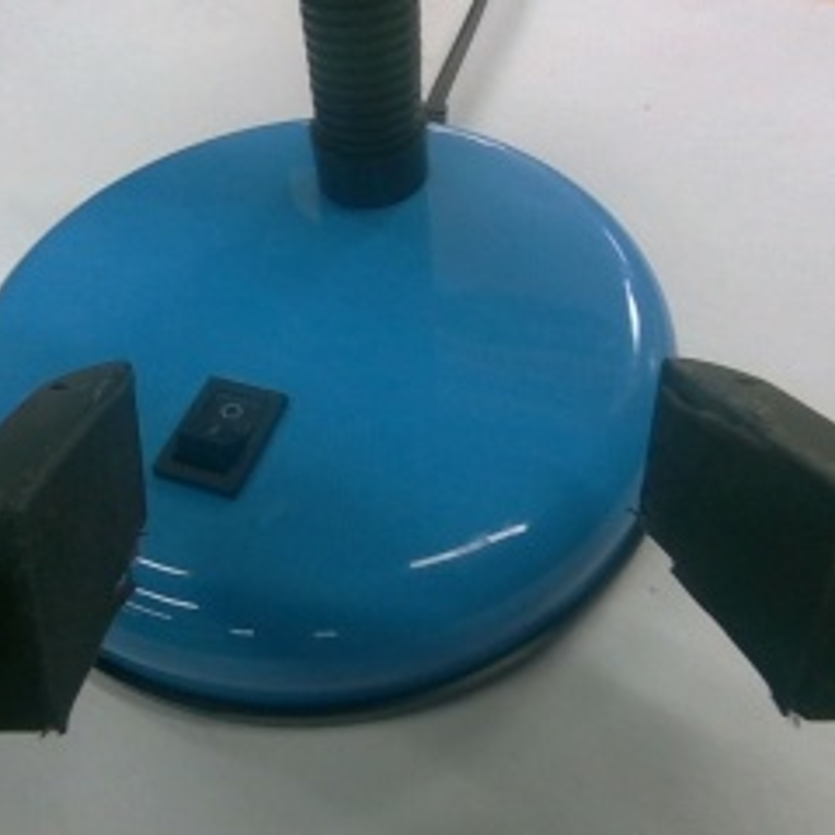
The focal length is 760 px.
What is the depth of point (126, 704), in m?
0.126
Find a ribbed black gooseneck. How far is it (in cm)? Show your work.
Position in the image: (363, 40)
Edges: (315, 105), (419, 100)
Size in the image = √((419 - 315)² + (105 - 100)²) = 104 px
True size ≈ 2.0 cm
Depth = focal length × true size / size in the image = 760 × 2.0 / 104 = 14.6 cm
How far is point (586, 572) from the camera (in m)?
0.121
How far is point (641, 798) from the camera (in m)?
0.110
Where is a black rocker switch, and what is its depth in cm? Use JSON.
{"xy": [213, 443], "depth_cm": 12.4}
